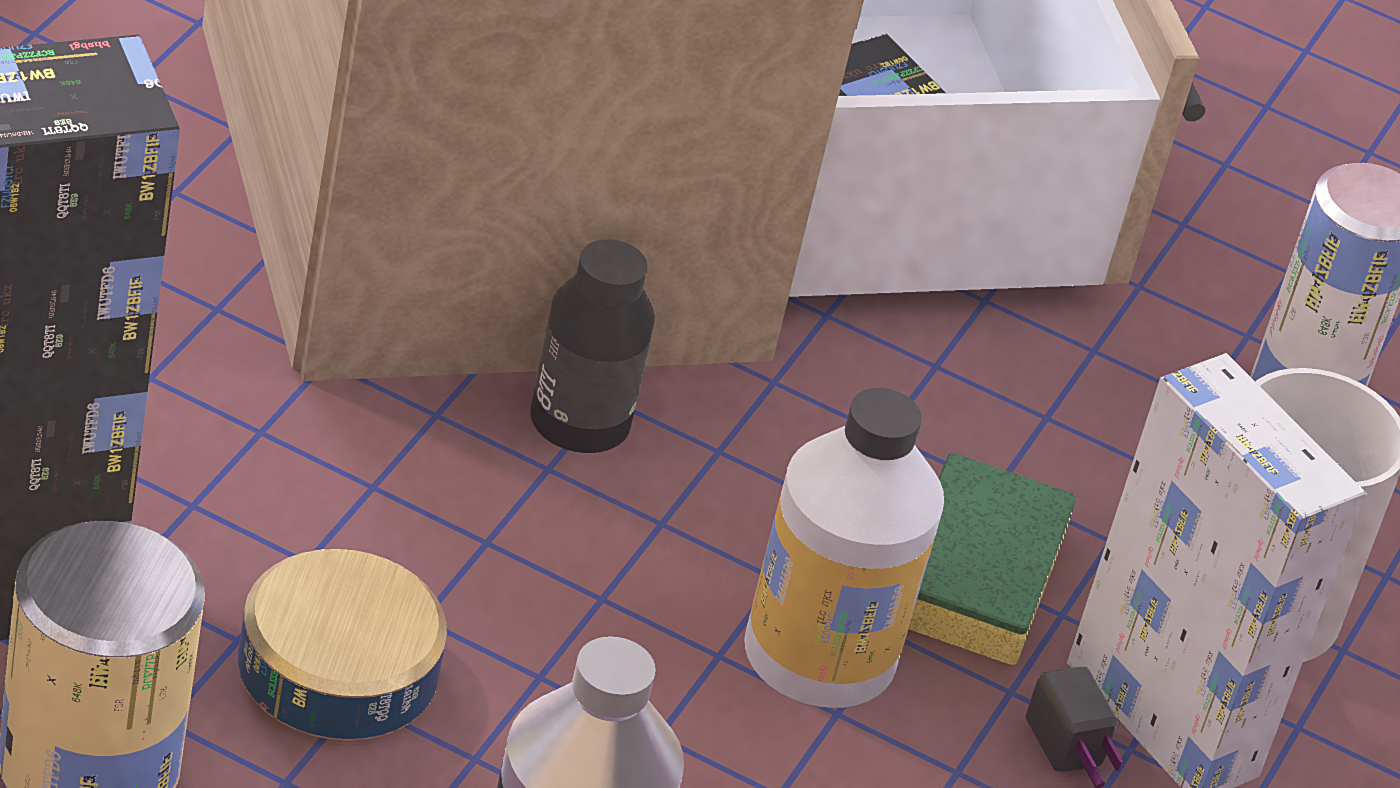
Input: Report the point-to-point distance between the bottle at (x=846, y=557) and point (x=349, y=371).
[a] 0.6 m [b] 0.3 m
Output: b
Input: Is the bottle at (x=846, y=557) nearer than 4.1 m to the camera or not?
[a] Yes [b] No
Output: a
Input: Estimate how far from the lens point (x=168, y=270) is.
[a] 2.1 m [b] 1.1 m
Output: a
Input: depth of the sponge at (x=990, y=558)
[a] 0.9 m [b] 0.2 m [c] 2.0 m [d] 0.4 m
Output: c
